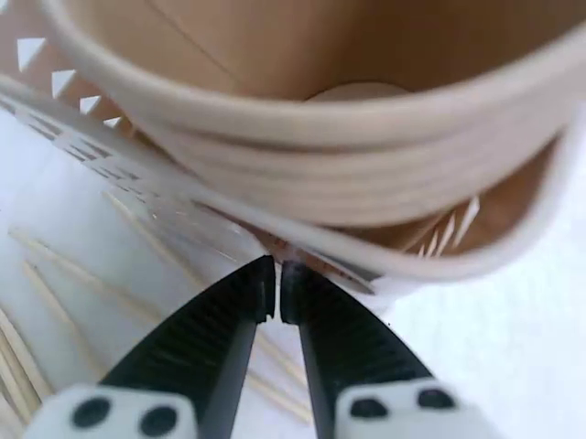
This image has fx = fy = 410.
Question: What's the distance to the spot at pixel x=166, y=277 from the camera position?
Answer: 22.4 centimetres

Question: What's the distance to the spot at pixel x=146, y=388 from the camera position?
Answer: 8.0 centimetres

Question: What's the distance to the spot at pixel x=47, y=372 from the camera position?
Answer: 21.3 centimetres

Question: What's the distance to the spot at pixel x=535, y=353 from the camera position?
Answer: 19.2 centimetres

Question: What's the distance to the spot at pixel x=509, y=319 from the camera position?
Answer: 19.8 centimetres

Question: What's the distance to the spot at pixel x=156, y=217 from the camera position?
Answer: 23.4 centimetres

